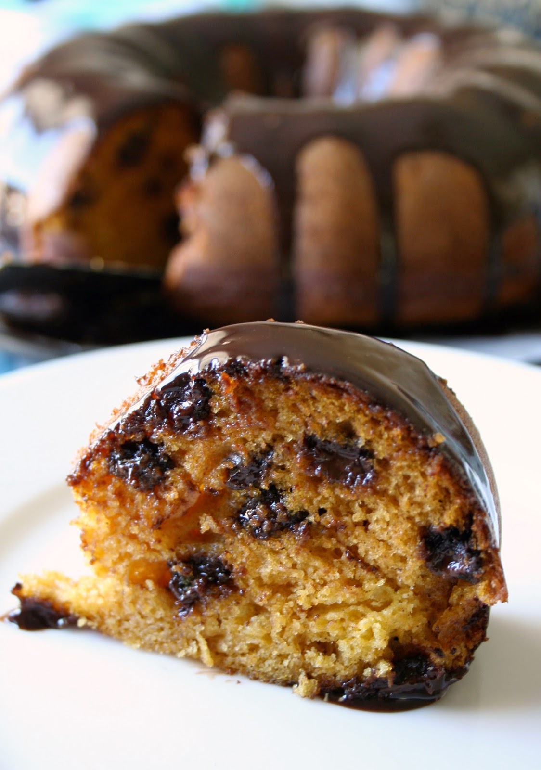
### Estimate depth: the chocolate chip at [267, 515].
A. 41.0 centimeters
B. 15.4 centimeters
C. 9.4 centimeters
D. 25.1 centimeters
D

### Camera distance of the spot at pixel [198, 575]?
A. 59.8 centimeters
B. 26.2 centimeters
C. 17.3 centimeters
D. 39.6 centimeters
B

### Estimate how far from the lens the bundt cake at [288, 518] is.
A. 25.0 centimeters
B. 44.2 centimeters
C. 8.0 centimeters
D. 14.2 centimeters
A

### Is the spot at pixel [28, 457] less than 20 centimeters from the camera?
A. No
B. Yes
A

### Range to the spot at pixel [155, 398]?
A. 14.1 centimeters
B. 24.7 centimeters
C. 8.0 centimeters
B

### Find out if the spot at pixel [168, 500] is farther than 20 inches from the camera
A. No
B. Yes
A

